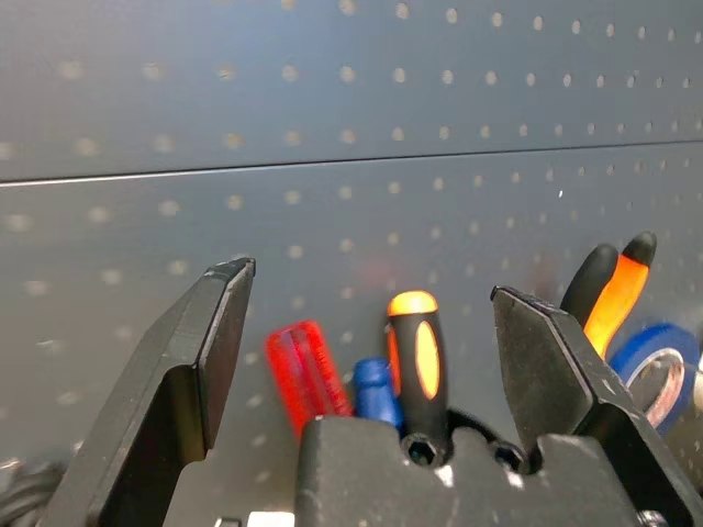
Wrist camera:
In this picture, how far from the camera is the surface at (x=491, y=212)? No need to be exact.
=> 23 cm
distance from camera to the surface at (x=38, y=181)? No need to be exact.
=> 15 cm
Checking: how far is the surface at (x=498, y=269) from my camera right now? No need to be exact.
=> 24 cm
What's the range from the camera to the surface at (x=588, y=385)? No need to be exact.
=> 8 cm
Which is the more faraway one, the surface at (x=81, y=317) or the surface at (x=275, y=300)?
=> the surface at (x=275, y=300)
